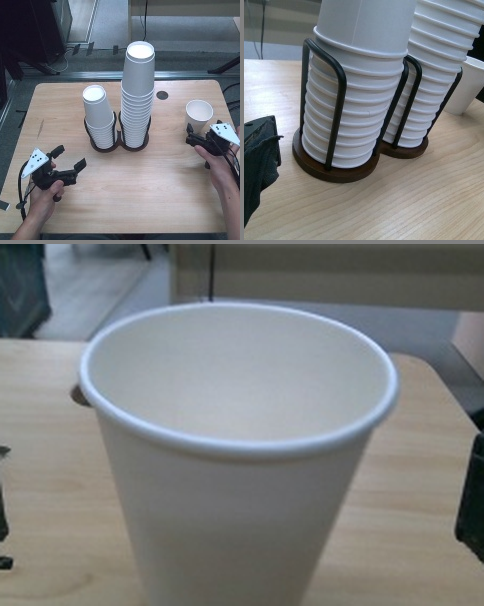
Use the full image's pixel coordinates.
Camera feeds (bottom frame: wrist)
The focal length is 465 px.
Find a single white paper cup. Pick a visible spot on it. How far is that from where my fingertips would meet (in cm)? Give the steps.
Where the fingertips would meet: at (227, 449), depth ≈ 11.2 cm
Single white paper cup: at (235, 476), depth ≈ 10.4 cm
Forward = object depth - fingertip depth = 10.4 - 11.2 = -0.8 cm
Right of the fingertips ≈ 0.1 cm
Down from the fingertips ≈ 0.6 cm
Distance = √(forward² + right² + down²) = √((-0.8)² + 0.1² + 0.6²) = 1.0 cm
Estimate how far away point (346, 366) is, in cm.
14.5
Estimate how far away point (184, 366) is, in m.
0.172
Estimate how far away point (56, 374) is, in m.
0.361
